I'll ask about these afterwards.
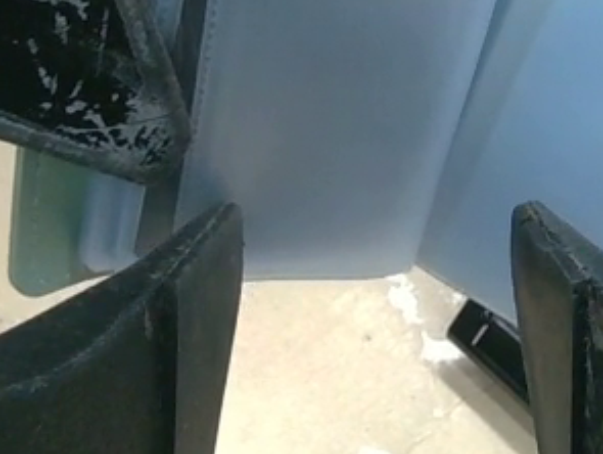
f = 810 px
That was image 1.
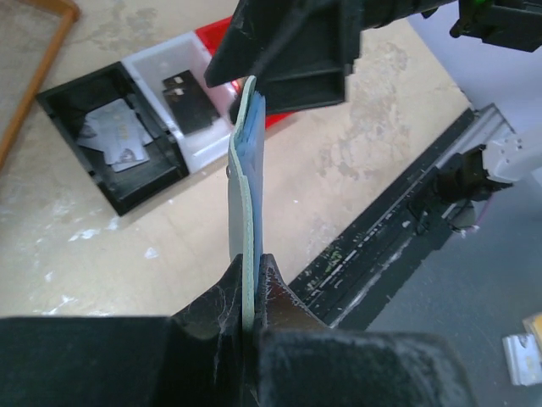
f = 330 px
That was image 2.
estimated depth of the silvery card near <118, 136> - 51cm.
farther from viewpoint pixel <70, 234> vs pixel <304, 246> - Pixel <304, 246>.
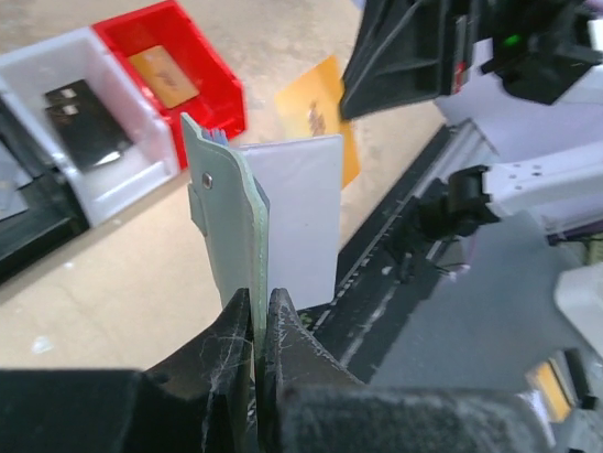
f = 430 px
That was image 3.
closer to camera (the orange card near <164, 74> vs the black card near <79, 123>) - The black card.
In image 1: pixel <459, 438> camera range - 42cm.
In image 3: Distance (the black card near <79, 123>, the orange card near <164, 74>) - 14cm.
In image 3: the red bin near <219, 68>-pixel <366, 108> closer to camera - Pixel <366, 108>.
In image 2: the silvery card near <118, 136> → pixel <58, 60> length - 15cm.
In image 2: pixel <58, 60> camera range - 51cm.
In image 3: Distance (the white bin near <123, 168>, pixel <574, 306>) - 84cm.
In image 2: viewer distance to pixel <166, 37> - 57cm.
